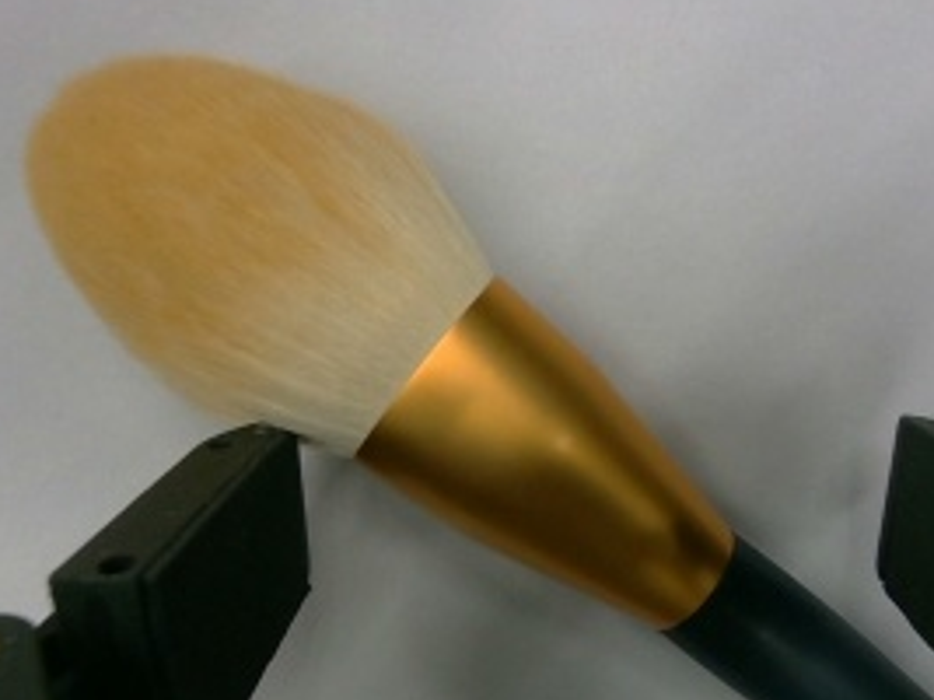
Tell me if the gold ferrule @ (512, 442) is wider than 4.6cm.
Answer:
no
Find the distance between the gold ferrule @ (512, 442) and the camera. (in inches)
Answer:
Roughly 3.3in from the viewpoint.
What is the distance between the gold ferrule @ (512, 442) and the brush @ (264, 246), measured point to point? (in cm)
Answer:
3.4cm
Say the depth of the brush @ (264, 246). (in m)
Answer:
0.080m.
